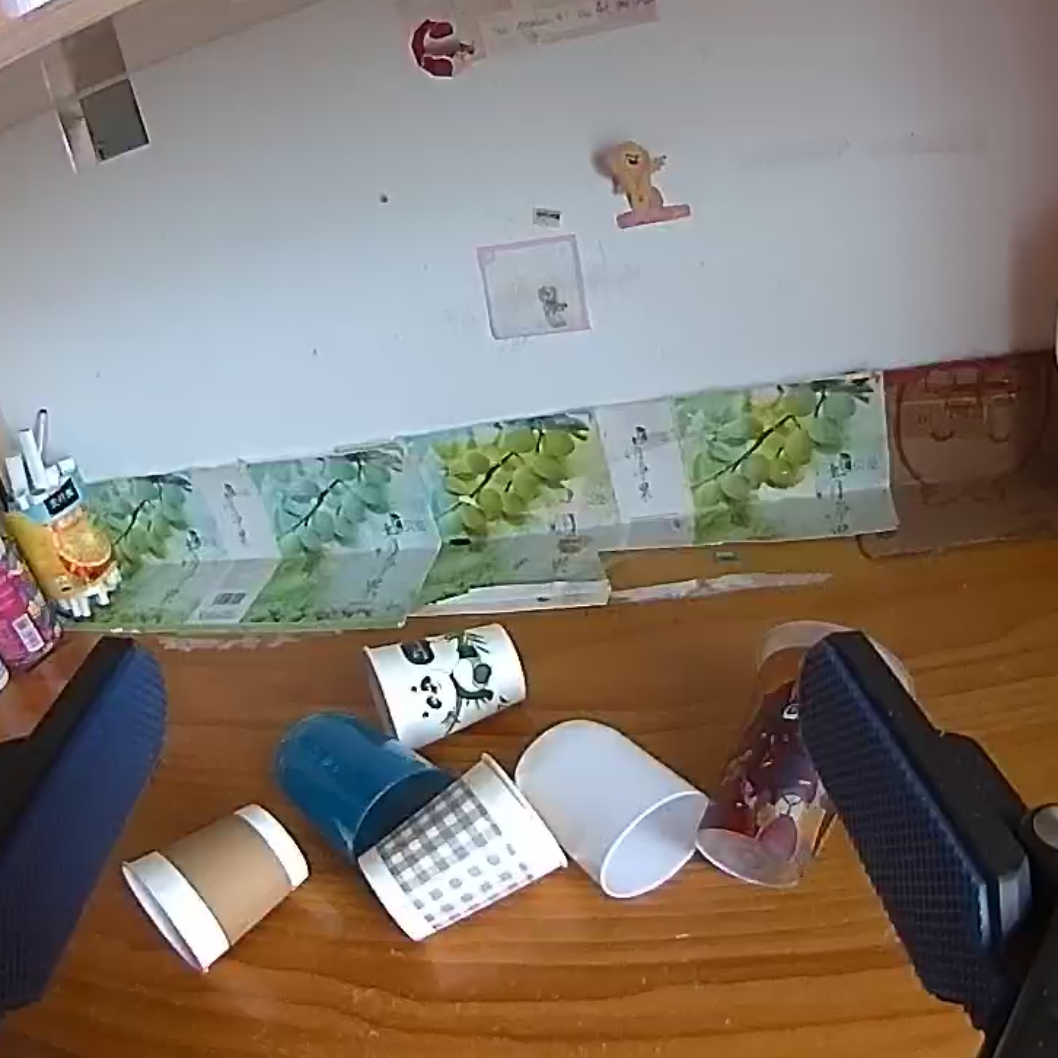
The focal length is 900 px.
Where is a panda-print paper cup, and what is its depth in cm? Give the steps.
Pixel: (436, 688)
Edges: (437, 632), (459, 729)
Span in the image = √((459 − 437)² + (729 − 632)²) = 99 px
Physical span ≈ 5.9 cm
Depth = focal length × physical span / span in the image = 900 × 5.9 / 99 = 53.6 cm
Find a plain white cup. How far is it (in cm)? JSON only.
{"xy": [621, 812], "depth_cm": 37.5}
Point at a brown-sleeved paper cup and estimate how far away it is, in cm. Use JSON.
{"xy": [209, 885], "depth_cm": 38.0}
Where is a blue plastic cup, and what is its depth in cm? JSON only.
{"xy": [354, 786], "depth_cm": 42.8}
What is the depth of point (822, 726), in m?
0.104
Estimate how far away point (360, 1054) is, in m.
0.332
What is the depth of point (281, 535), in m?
0.775
